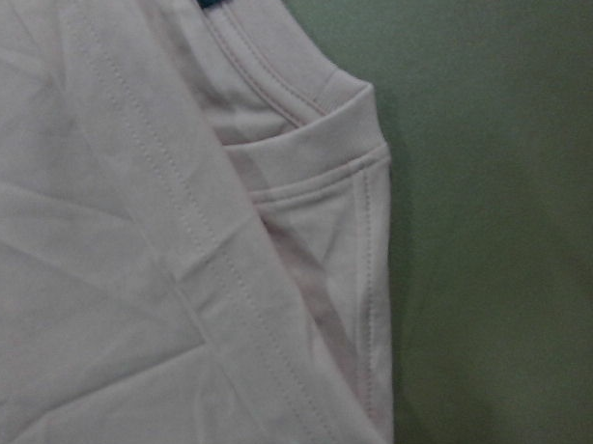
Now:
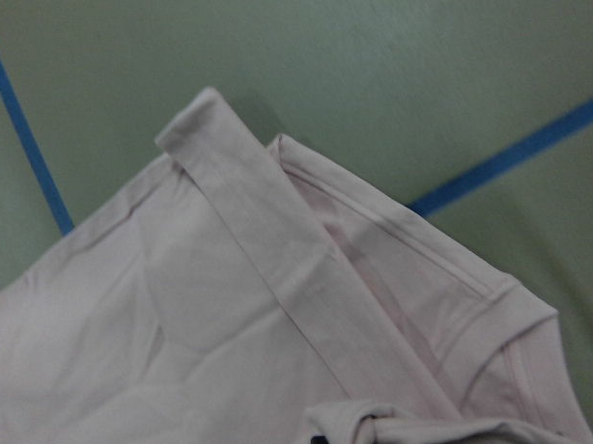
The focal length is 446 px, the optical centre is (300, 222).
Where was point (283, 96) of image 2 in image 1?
out of view
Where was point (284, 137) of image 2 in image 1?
out of view
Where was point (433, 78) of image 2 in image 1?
out of view
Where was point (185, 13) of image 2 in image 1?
out of view
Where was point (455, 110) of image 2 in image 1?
out of view
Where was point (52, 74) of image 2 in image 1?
out of view
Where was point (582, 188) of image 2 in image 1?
out of view
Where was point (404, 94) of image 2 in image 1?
out of view
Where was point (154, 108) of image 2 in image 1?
out of view
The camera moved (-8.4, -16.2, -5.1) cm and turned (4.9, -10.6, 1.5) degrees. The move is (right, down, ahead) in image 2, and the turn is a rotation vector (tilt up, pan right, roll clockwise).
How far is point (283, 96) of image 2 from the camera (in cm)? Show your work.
Match in image 1: out of view, so can't triangulate
Estimated depth ≈ 24.2 cm
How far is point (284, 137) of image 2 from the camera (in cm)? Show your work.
Match in image 1: out of view, so can't triangulate
Estimated depth ≈ 23.1 cm
